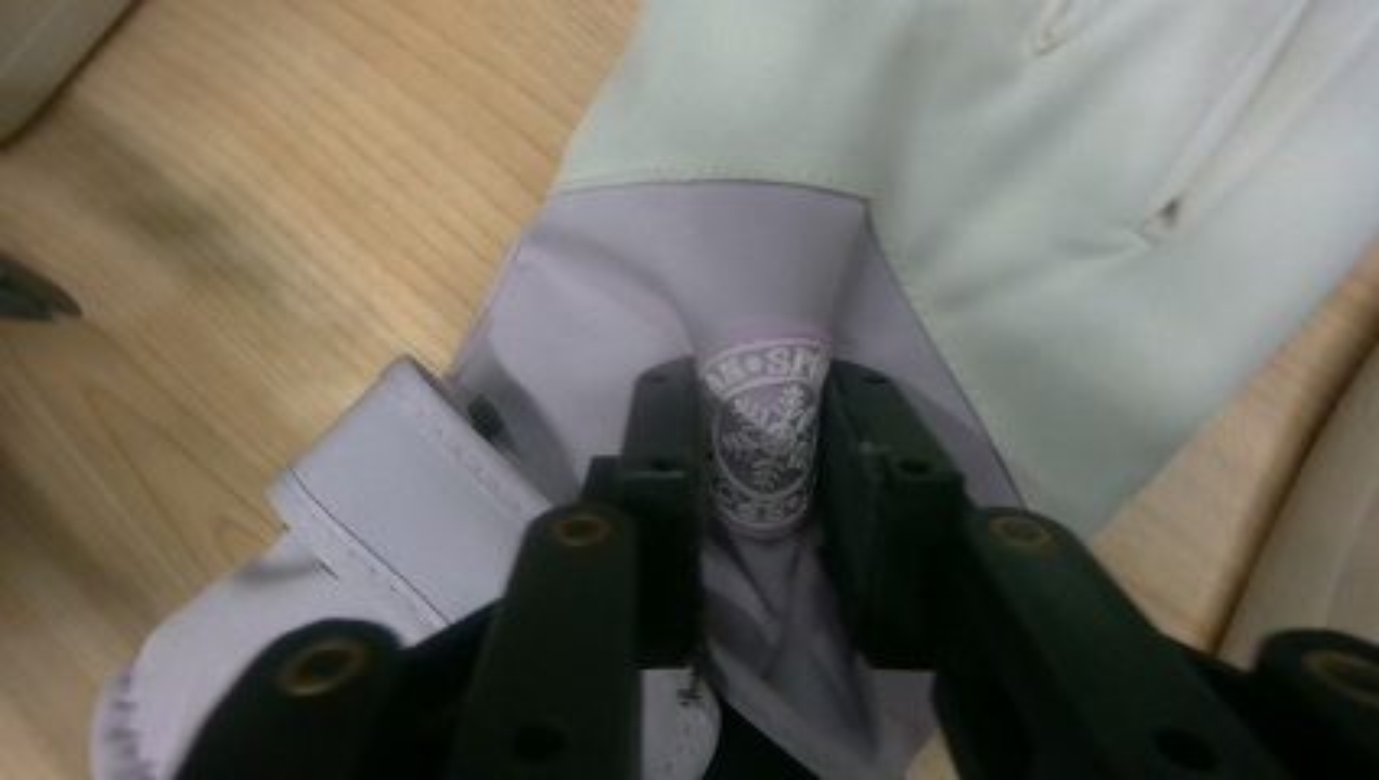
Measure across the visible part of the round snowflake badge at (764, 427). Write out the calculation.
Actual span: about 2.7 cm
Edge pixels: (764, 339), (764, 537)
Span in the image = 537 - 339 = 198 px
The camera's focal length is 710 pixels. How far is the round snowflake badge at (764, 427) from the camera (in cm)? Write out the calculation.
Depth = focal length * actual span / span in the image = 710 * 2.7 / 198 = 9.7 cm
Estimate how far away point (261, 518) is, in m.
0.167
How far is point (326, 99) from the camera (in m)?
0.178
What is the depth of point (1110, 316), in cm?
12.4
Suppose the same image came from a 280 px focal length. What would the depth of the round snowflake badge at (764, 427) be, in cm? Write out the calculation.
Depth = focal length * actual span / span in the image = 280 * 2.7 / 198 = 3.8 cm
